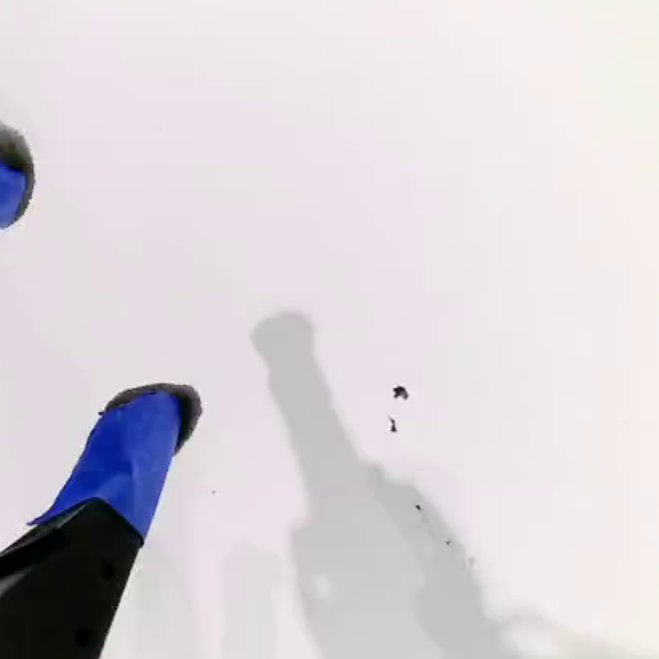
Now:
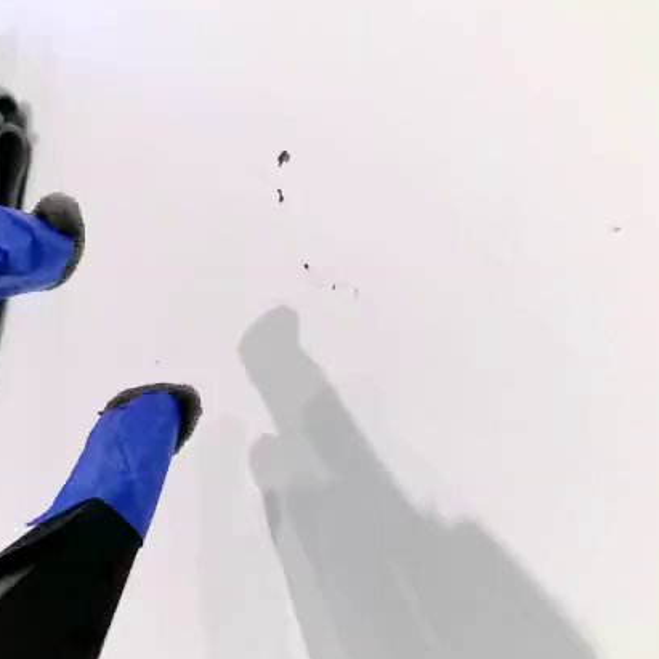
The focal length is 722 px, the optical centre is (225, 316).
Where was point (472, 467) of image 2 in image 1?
out of view
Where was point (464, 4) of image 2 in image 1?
[624, 405]
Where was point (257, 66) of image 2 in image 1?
[397, 309]
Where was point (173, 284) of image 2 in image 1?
[265, 448]
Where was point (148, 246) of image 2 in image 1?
[236, 395]
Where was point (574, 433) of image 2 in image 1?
out of view
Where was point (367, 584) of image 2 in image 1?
out of view
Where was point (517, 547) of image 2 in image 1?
out of view
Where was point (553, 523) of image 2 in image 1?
out of view
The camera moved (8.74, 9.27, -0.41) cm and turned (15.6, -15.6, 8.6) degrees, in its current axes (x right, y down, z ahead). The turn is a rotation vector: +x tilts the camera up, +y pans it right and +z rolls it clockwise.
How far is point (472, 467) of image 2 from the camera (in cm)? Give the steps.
In image 1: out of view, so can't triangulate
Depth by eye ~ 11.0 cm
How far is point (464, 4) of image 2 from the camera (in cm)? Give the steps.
In image 1: (624, 405)
Lens distortion: small
With the camera's turn undone = (624, 405) rotated by (-15.6, 15.6, -8.6) degrees = (1012, 565)
Parallax in y = 565 - 4 = 561 px
Pixels from centre = 565 - 316 = 249 px
Depth = (focal length * move down - pixels from centre * move ahead) / parallax = (722 * 9.27 - 249 * (-0.41)) / 561 = (6692.94 - (-102.09)) / 561 = 6795.03 / 561 = 12.1 cm
